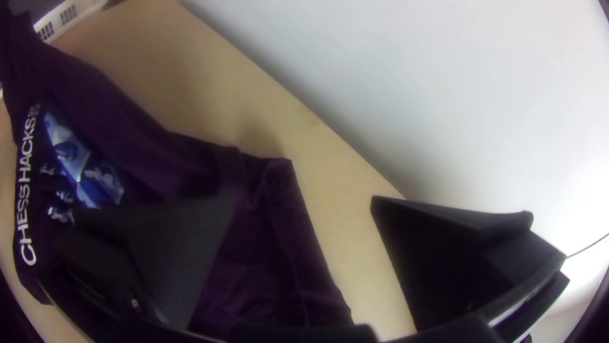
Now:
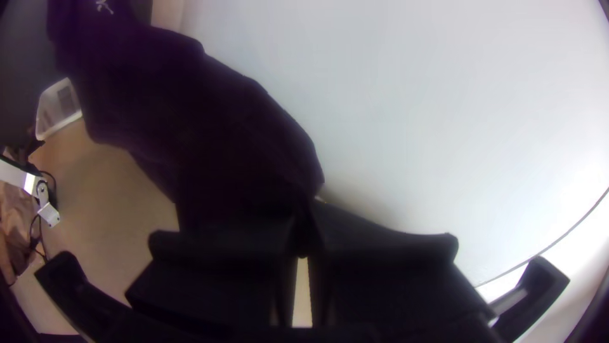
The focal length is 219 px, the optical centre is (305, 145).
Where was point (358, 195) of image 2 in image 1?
[410, 154]
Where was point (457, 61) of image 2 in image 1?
out of view
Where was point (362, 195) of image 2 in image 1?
[418, 153]
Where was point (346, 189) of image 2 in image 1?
[394, 143]
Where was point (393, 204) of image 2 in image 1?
[460, 171]
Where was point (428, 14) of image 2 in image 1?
out of view
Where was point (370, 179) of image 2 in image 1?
[435, 130]
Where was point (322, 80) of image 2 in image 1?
out of view
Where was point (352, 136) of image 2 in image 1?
[419, 58]
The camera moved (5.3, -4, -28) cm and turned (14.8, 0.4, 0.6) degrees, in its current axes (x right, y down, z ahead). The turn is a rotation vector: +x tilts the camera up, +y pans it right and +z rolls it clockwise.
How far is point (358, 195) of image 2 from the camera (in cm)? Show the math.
Match in image 1: (410, 154)
Lens distortion: too large to triangulate
Estimated depth: about 70.4 cm
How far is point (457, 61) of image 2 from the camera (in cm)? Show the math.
Match in image 1: out of view, so can't triangulate
Estimated depth: about 36.6 cm
